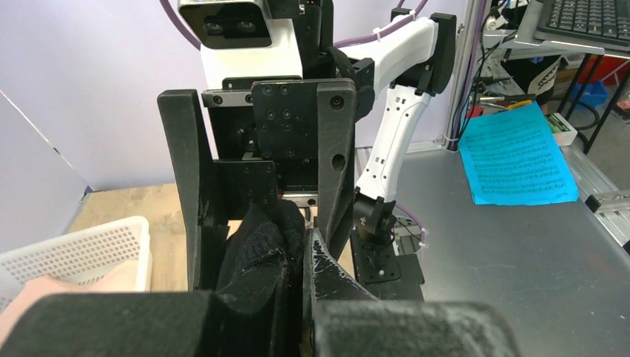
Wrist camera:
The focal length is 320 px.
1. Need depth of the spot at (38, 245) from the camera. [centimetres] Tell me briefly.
Somewhere near 63.2 centimetres.
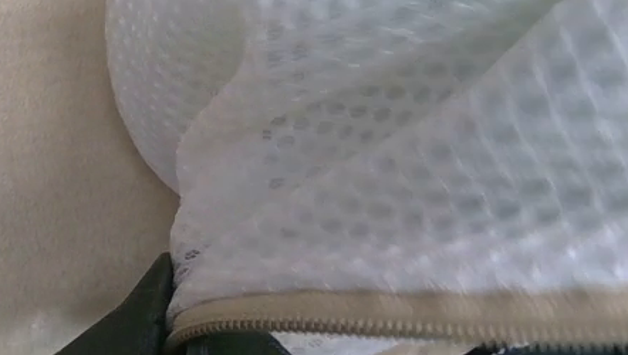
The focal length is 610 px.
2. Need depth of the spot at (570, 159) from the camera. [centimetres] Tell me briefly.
Somewhere near 7.6 centimetres.
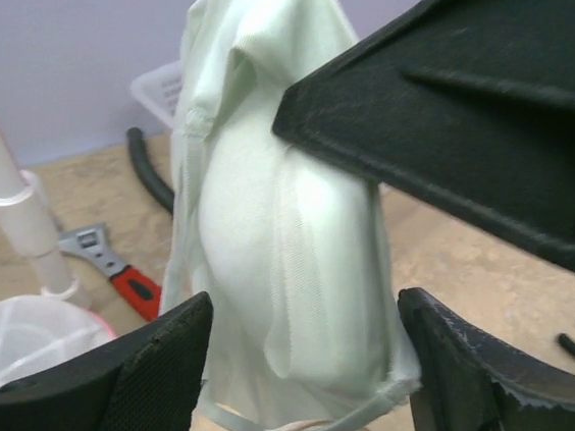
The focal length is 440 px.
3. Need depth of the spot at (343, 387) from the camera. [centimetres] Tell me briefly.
Somewhere near 10.2 centimetres.
